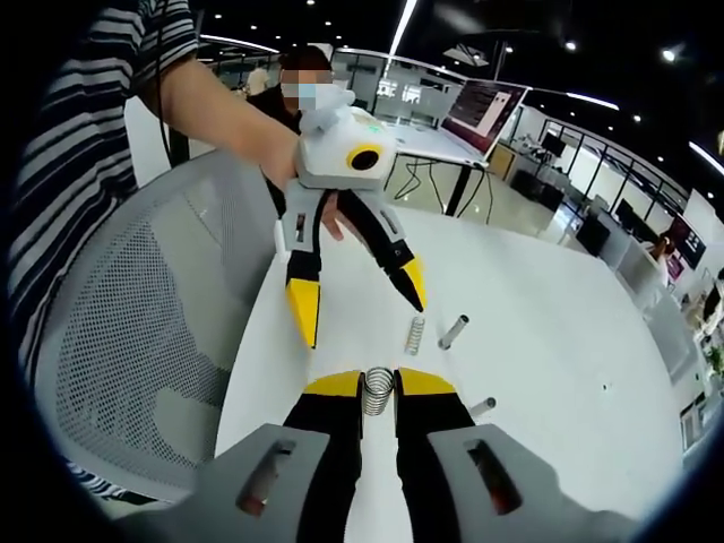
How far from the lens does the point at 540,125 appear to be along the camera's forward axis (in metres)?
3.712

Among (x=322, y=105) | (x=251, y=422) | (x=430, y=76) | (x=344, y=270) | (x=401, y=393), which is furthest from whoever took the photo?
(x=430, y=76)

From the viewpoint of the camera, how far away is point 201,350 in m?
0.197

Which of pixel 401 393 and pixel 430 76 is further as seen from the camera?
pixel 430 76

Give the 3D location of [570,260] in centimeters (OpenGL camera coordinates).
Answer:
(64.3, 2.3, -57.6)

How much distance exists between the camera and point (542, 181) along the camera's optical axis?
359.7cm

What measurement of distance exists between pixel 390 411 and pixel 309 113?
277 millimetres

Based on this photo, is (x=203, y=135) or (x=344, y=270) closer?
(x=203, y=135)

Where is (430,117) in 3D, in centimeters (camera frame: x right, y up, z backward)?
(120.1, 306.9, -408.3)

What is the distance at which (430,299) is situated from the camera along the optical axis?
13.49 inches

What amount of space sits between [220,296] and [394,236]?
0.700 feet

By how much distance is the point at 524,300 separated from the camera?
38.1 centimetres

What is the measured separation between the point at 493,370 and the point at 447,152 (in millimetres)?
482

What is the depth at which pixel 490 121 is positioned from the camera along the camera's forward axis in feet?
1.569

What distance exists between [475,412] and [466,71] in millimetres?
5605

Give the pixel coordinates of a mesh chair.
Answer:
(148, 341)

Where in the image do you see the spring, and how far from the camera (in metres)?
(379, 384), 0.115 metres

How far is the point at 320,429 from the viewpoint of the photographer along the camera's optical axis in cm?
6.3

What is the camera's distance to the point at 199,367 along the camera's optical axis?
186 mm
